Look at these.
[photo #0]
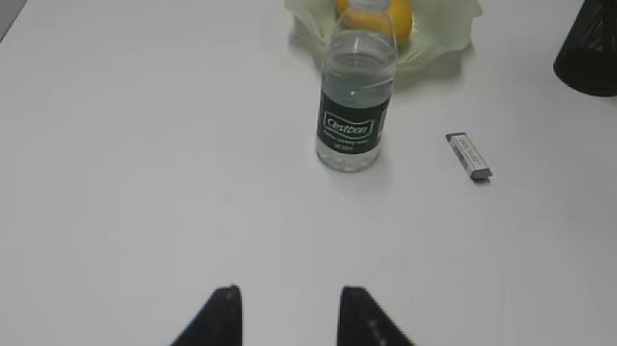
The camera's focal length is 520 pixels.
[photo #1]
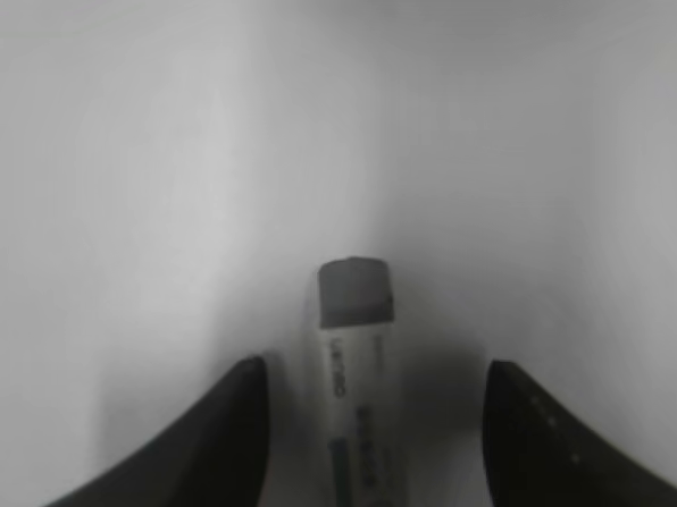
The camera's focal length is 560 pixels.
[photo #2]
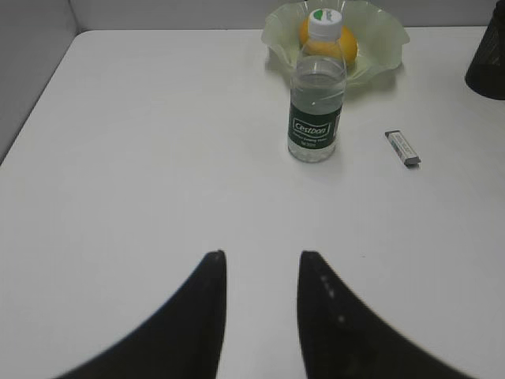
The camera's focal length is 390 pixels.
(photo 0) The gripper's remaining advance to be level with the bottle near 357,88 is 12.1 in.
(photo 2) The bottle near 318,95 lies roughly 12.3 in from the fingertips.
